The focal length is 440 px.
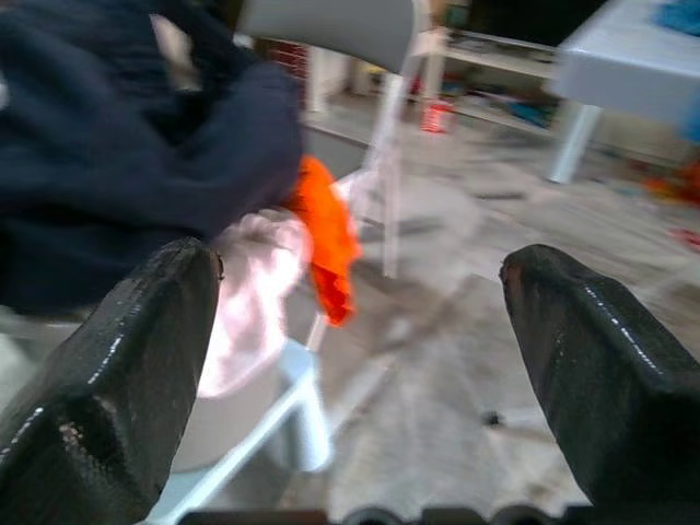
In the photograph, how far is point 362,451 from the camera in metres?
0.871

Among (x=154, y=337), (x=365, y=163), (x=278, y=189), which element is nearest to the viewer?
(x=154, y=337)

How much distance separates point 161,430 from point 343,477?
2.785 ft

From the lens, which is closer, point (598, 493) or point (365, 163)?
point (598, 493)

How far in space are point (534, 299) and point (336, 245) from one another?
340mm

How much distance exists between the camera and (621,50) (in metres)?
0.389

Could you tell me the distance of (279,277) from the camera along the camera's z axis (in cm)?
33.2

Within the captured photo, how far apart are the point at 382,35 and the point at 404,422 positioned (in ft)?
2.546

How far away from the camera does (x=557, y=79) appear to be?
0.428m

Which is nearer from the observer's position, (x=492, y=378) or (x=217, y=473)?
(x=217, y=473)

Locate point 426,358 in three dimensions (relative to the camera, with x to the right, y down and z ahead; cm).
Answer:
(17.9, 23.7, 106.1)

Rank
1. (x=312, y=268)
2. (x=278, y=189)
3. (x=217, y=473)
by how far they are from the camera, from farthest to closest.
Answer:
(x=217, y=473) > (x=312, y=268) > (x=278, y=189)

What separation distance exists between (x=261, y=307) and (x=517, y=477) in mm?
767

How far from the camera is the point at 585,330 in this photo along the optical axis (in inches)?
2.74

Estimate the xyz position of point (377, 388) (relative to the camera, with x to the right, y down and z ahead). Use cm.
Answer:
(5.9, 28.7, 98.1)

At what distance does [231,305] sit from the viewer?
30.3cm

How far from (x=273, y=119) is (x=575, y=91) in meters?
0.296

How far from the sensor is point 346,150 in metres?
0.965

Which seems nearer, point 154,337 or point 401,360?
point 154,337

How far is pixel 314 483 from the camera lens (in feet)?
2.691

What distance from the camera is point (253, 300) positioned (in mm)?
308

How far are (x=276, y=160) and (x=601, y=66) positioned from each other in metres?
0.304

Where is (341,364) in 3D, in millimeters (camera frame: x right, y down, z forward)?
(-21, 243, 1022)
